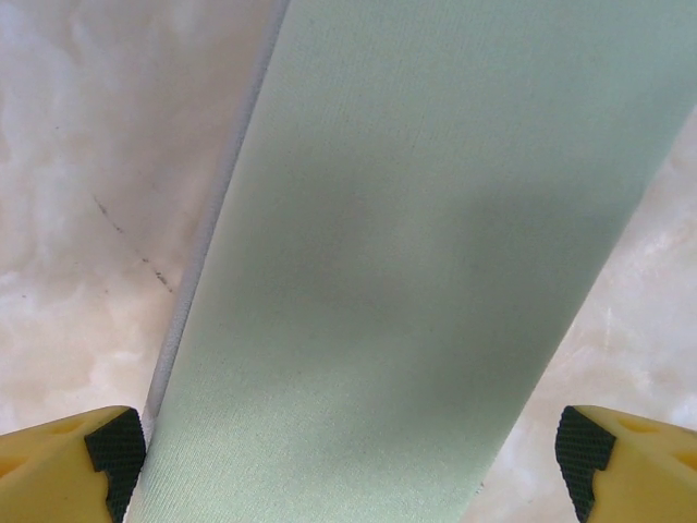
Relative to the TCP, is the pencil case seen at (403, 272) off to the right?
yes

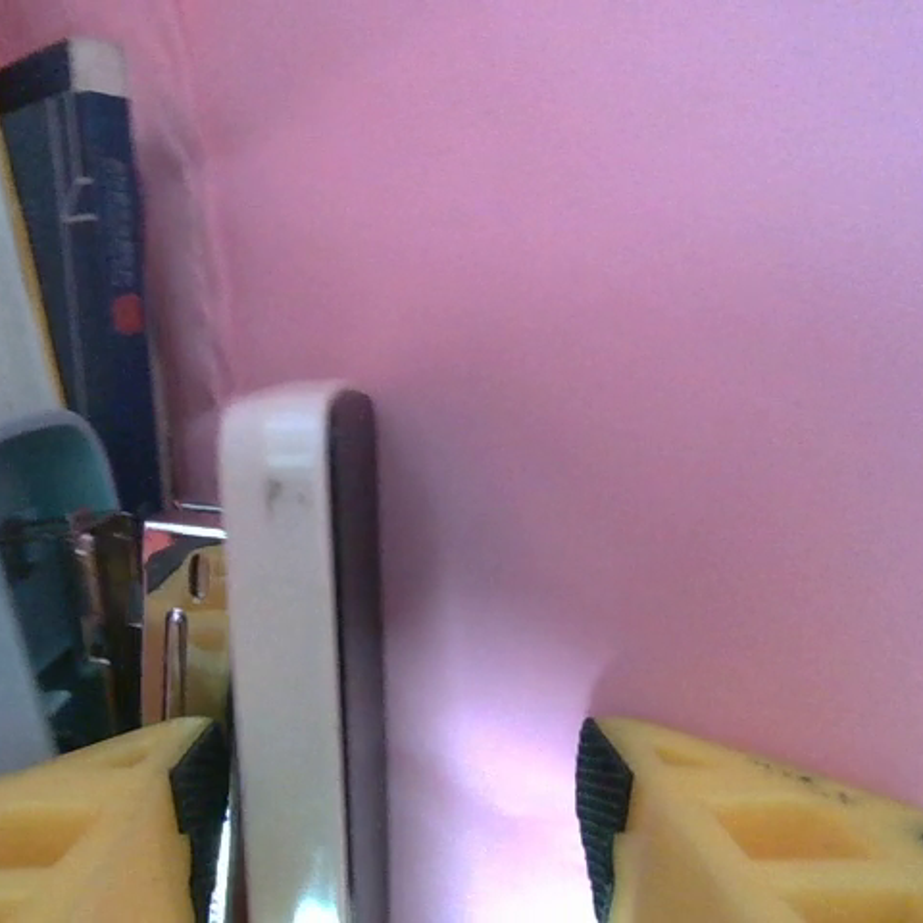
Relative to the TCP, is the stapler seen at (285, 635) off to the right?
no

